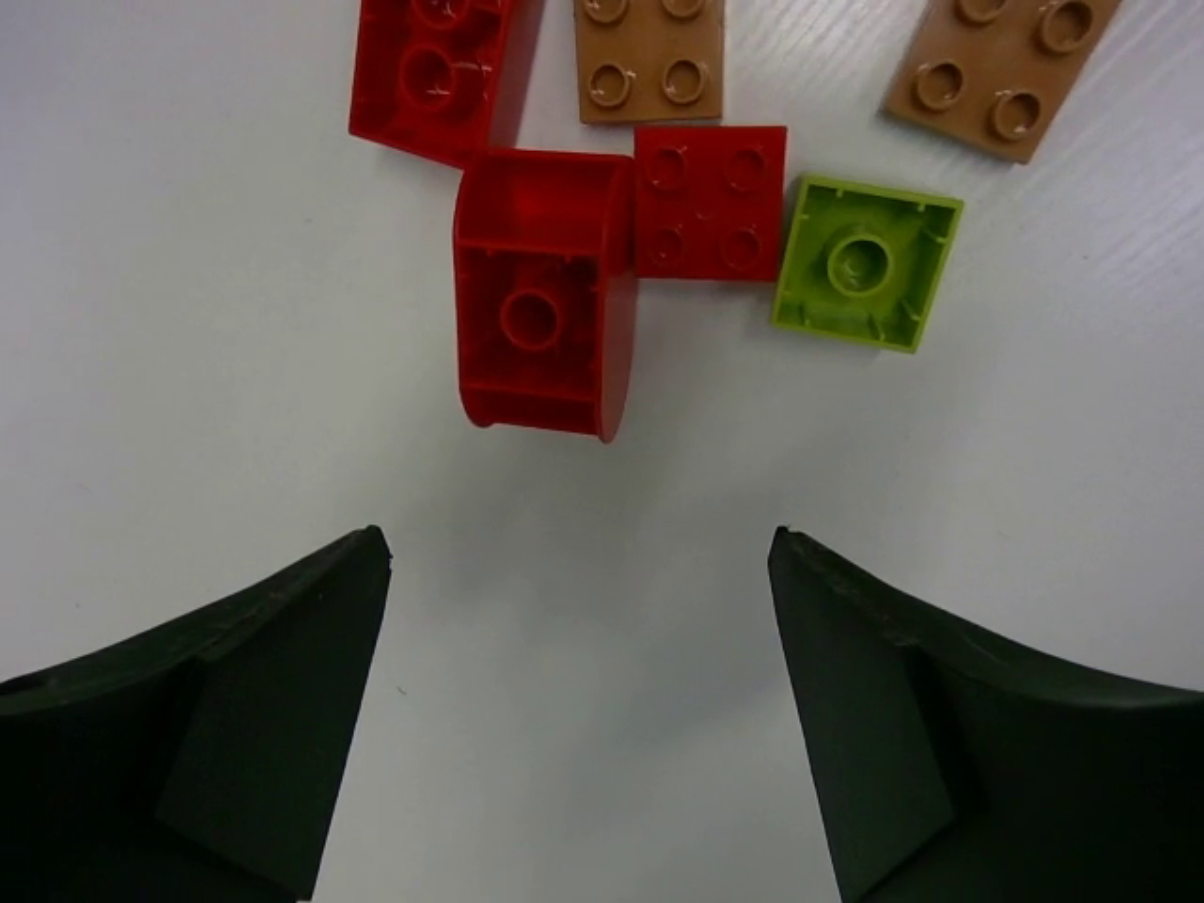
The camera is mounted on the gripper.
**Question:** Based on the image, is the red lego at pixel 708,183 less than 0.07m across?
[a] Yes
[b] No
**Answer:** [a] Yes

**Question:** Along the camera's axes, how far is it from the red lego at pixel 708,183 to the green brick at pixel 868,249 in each of left/right, up/down and forward/back?
[a] left by 0.034m / down by 0.014m / back by 0.000m
[b] right by 0.034m / down by 0.014m / back by 0.000m
**Answer:** [b] right by 0.034m / down by 0.014m / back by 0.000m

**Question:** Is the green brick at pixel 868,249 wider than a width of 0.02m?
[a] No
[b] Yes
**Answer:** [b] Yes

